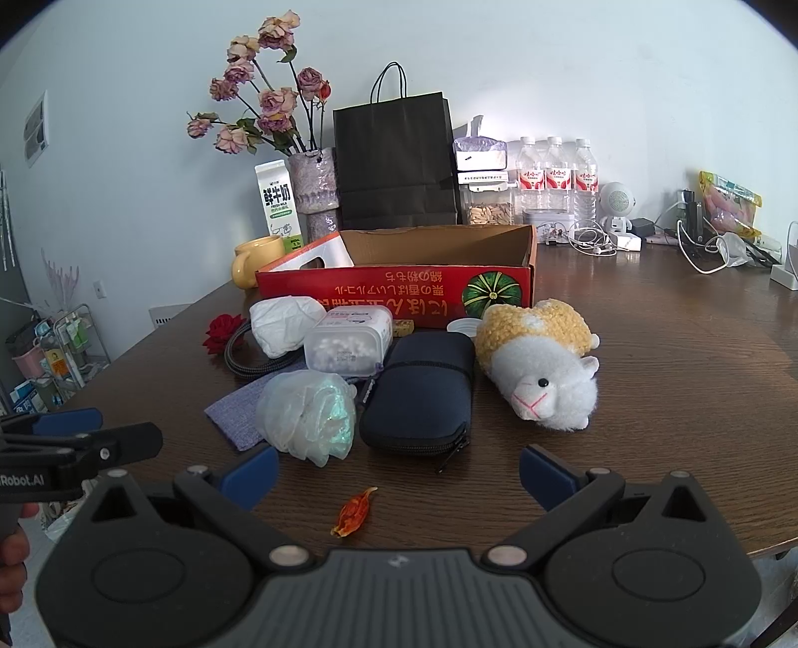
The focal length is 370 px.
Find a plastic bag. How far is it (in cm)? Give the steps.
Location: (305, 410)
Edges: (298, 458), (313, 370)
Span in pixels = sqrt((313 - 298)^2 + (458 - 370)^2) = 89 px
Real span ≈ 5.5 cm
Distance from the camera = focal length * real span / span in pixels = 370 * 5.5 / 89 = 22.9 cm
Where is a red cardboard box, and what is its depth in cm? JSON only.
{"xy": [436, 275], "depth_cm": 35.9}
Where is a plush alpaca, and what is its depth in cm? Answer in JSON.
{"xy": [530, 352], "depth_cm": 24.0}
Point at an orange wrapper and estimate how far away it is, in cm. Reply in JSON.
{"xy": [353, 514], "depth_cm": 19.2}
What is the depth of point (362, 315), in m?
0.33
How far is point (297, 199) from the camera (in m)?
0.78
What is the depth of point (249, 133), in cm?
69.1
